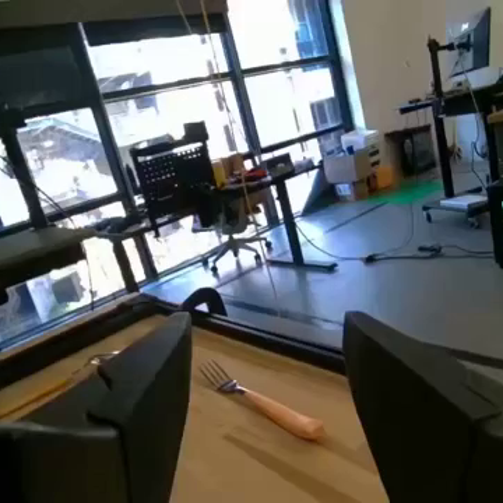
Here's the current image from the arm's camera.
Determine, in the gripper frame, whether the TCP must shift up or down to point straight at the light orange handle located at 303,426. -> down
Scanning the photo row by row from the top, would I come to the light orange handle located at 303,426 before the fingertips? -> no
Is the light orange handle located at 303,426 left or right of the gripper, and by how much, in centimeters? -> right 5.2 cm
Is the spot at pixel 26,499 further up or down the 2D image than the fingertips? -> down
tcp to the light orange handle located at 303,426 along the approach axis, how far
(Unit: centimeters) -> around 23.0 cm
